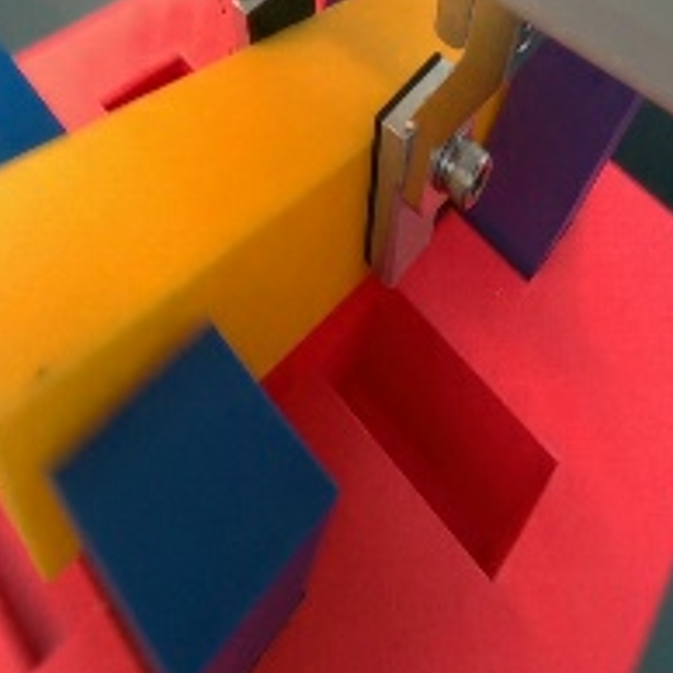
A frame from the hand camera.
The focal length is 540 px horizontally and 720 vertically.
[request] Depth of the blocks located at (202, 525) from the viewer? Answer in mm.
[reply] 75 millimeters
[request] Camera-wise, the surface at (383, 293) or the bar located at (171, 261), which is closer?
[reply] the bar located at (171, 261)
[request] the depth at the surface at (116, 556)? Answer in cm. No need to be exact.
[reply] 7 centimeters
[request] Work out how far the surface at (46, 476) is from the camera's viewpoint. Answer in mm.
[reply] 75 millimeters
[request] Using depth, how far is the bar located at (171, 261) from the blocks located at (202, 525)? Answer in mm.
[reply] 30 millimeters
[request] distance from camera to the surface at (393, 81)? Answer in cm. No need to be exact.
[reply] 12 centimeters
